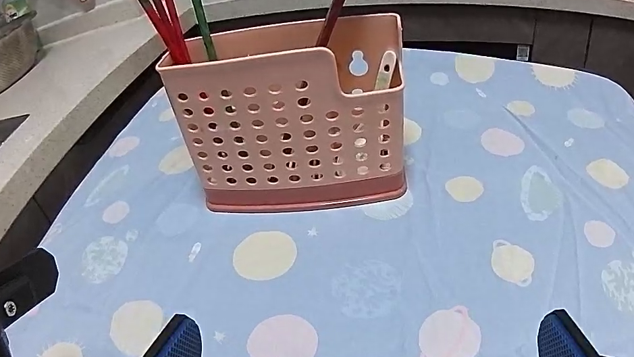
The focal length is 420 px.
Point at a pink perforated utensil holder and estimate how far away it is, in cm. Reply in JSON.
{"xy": [275, 127], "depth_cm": 30.5}
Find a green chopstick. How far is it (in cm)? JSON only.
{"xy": [208, 48], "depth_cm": 31.1}
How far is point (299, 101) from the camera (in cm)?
29.3
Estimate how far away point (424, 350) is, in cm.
25.8
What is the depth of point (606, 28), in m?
0.68
